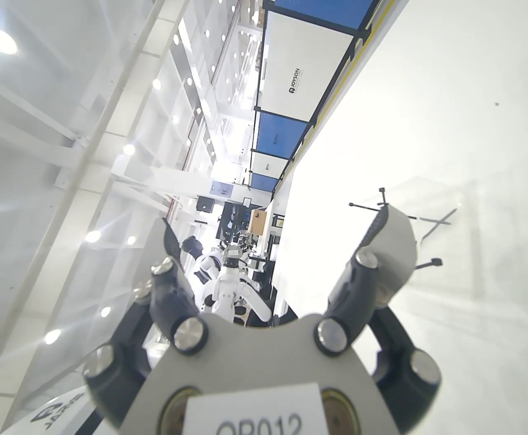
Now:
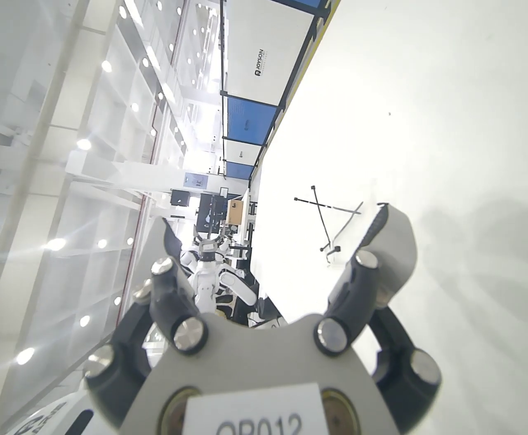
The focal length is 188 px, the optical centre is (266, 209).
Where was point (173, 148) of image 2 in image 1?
[203, 157]
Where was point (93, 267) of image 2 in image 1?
[121, 261]
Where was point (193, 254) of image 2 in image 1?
[212, 260]
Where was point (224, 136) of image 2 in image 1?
[253, 148]
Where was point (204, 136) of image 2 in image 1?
[233, 149]
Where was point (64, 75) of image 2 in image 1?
[121, 90]
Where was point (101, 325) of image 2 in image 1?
[119, 317]
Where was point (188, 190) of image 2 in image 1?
[214, 197]
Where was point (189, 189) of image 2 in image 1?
[215, 197]
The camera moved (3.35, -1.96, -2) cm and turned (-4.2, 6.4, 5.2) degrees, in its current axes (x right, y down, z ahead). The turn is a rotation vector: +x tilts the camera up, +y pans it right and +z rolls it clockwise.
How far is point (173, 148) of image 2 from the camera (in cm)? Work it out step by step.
In image 1: (203, 157)
Lens distortion: small
Corrected for the turn = (203, 157) rotated by (4.2, -6.4, -5.2) degrees = (171, 146)
Disparity in x = 171 − 173 = -2 px, too small to triangulate
Depth by eye ≈ 707.2 cm
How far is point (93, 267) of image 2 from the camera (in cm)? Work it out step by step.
In image 1: (121, 261)
Lens distortion: small
Corrected for the turn = (121, 261) rotated by (4.2, -6.4, -5.2) degrees = (93, 266)
Disparity in y = 266 − 267 = -1 px, too small to triangulate
Depth by eye ≈ 528.4 cm
